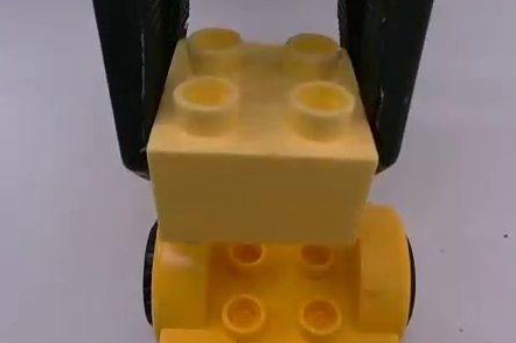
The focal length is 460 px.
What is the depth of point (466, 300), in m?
0.133
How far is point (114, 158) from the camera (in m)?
0.162
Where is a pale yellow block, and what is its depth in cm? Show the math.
Pixel: (260, 196)
Edge pixels: (151, 134), (373, 138)
Span in pixels = √((373 - 151)² + (138 - 134)²) = 222 px
Physical span ≈ 3.4 cm
Depth = focal length × physical span / span in pixels = 460 × 3.4 / 222 = 7.0 cm
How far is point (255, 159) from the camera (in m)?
0.070
